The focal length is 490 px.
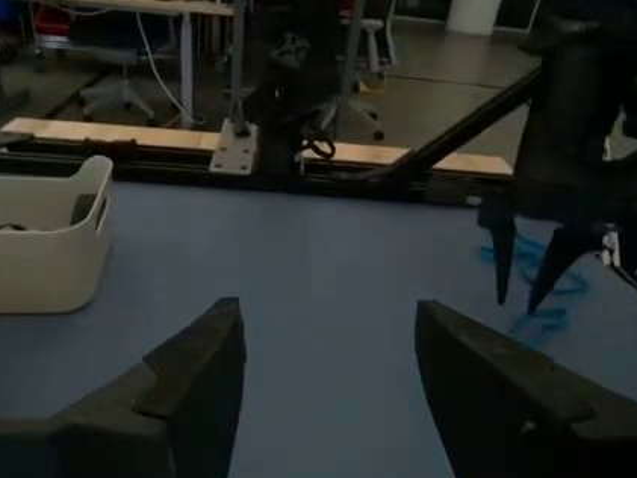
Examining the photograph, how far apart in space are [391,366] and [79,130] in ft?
1.835

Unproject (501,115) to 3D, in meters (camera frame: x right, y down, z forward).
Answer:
(0.208, -0.141, 0.571)

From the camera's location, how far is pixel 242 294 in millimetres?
429

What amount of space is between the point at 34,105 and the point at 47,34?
1.663 ft

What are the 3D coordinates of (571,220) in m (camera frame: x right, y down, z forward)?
(0.164, -0.012, 0.327)

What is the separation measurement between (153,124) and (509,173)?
2514 millimetres

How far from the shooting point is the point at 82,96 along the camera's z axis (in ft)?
10.261

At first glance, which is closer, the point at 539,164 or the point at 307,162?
the point at 539,164

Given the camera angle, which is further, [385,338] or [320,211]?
[320,211]

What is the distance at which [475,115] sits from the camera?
1.898 ft

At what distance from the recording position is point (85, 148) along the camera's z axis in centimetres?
58.1

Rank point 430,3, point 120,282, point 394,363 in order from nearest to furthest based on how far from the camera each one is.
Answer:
point 394,363 < point 120,282 < point 430,3

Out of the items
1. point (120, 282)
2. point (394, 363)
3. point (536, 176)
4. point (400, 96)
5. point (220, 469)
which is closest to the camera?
point (220, 469)

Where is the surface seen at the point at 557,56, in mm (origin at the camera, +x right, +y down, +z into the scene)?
(168, -129, 354)

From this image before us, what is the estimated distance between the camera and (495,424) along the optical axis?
7.5cm

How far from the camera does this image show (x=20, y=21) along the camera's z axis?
3347mm

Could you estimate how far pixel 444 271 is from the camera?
0.499 meters

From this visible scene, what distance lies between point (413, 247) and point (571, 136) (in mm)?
215

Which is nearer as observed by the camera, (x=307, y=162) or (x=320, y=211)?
(x=320, y=211)

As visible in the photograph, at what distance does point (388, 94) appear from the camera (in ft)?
12.209

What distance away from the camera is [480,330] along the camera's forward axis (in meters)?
0.091

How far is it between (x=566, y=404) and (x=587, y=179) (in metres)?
0.297

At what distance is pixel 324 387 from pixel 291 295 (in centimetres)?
10.4
